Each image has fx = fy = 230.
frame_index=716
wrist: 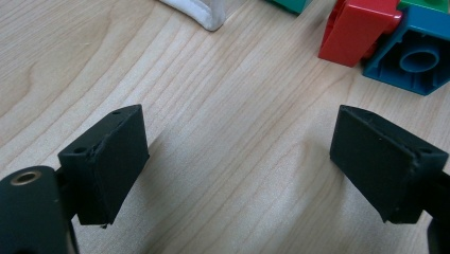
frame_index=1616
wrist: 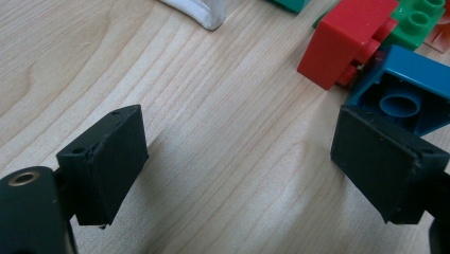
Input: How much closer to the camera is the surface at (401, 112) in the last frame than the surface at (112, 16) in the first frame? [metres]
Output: 0.039
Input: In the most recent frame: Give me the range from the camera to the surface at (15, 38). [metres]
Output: 0.124
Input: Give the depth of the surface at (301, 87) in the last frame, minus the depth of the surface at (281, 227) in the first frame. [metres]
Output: 0.025
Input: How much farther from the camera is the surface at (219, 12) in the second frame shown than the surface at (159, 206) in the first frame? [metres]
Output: 0.033
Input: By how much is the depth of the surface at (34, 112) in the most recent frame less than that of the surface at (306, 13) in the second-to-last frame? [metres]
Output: 0.028
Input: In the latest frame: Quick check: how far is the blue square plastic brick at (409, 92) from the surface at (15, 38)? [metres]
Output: 0.189
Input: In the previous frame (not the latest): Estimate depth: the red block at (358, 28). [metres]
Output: 0.099
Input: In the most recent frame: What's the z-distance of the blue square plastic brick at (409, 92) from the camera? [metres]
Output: 0.085
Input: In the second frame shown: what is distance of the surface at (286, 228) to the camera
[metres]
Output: 0.089
